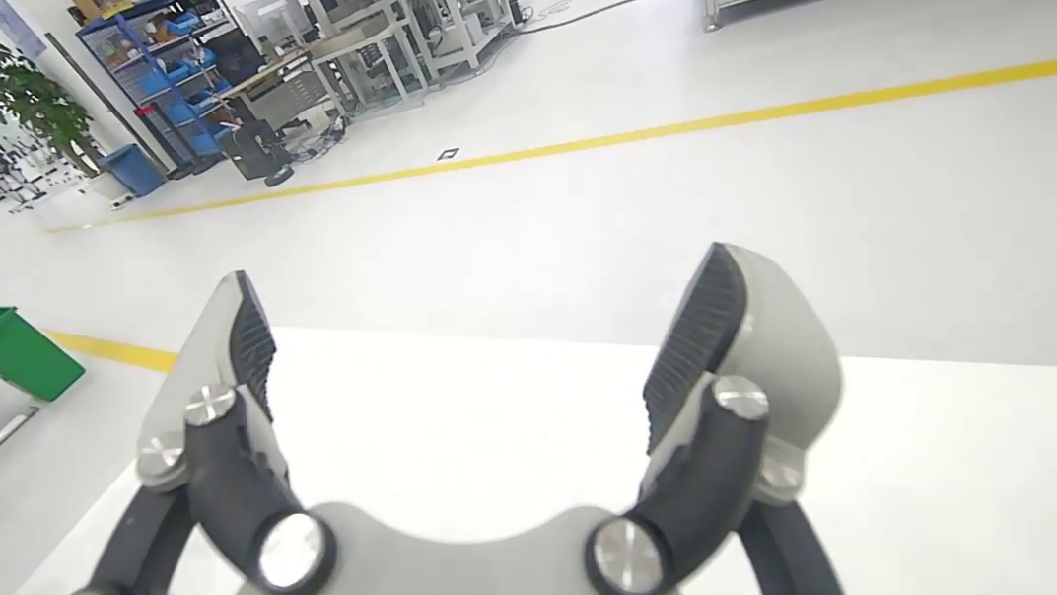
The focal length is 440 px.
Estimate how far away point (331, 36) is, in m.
3.917
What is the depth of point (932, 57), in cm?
159.1
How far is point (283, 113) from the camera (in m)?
4.055
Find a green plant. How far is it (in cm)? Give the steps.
Pixel: (7, 79)
Opposite edges: (22, 123), (53, 81)
Span in the image = √((53 - 22)² + (123 - 81)²) = 52 px
True span ≈ 50.5 cm
Distance from the camera = focal length · true span / span in the image = 440 · 50.5 / 52 = 427.3 cm
